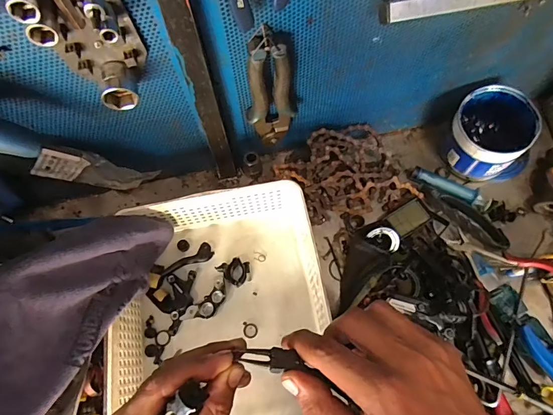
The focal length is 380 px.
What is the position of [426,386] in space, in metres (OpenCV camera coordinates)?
(0.088, 0.104, 0.223)

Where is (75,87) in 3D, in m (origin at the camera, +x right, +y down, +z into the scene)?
(-0.200, -0.119, 0.380)

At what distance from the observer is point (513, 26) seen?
0.45m

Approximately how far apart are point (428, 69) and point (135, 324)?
0.50m

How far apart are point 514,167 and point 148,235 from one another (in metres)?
0.53

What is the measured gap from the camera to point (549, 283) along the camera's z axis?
503 millimetres

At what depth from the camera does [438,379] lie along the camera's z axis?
231 millimetres

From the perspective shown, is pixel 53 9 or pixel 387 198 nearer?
pixel 53 9

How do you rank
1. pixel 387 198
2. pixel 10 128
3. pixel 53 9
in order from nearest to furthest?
pixel 53 9
pixel 10 128
pixel 387 198

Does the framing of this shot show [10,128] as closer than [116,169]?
Yes

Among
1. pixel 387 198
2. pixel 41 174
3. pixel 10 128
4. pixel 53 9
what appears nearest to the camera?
pixel 53 9

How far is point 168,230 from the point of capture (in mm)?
504

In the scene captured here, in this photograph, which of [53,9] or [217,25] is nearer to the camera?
[53,9]

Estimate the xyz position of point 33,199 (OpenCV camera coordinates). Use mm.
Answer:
(-363, -12, 570)

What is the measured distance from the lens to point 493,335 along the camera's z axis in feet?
1.57

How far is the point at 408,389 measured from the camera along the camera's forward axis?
218 millimetres

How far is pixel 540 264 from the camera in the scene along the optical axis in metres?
0.49

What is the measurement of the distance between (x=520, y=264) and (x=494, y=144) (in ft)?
0.64

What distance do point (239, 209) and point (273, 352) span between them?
11.25 inches

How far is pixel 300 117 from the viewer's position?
523 mm

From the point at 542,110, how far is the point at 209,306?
1.933ft

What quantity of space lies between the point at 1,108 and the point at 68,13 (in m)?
0.16

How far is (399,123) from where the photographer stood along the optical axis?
0.59 m
